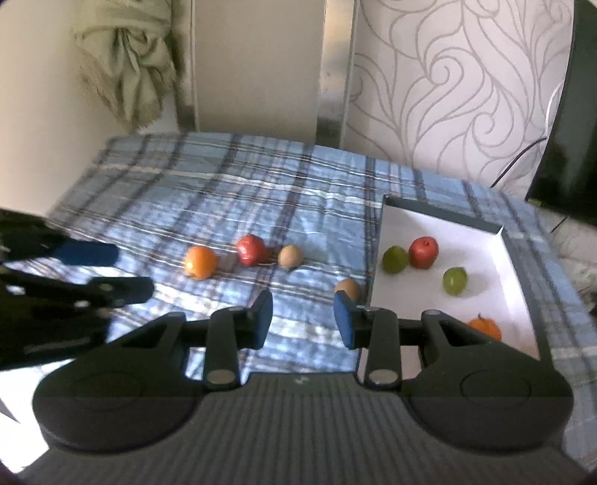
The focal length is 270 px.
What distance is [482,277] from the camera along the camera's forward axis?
27.2 centimetres

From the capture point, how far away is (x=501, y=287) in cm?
25.8

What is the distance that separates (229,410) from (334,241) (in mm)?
274

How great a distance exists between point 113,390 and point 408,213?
0.337 m

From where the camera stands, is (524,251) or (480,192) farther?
(480,192)

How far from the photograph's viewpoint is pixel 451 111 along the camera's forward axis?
49.8 centimetres

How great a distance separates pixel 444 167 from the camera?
1.895 feet

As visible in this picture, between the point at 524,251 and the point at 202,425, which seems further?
the point at 524,251

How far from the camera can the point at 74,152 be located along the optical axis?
431mm

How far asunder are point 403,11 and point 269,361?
2.005 feet

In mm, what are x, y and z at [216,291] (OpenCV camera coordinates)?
(-80, 59, 247)

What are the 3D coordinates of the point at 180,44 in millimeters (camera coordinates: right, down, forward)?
(-270, -409, 469)

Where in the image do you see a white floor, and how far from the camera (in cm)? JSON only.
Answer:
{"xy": [403, 302], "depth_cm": 24.4}

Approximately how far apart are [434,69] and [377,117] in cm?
17.0

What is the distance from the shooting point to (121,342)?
0.201 feet

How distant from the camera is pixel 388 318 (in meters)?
0.086

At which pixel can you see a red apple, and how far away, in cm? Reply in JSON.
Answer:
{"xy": [422, 252], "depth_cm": 26.7}

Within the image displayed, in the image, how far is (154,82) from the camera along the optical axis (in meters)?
0.486

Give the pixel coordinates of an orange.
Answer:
(484, 325)

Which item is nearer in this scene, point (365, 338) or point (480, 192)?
point (365, 338)
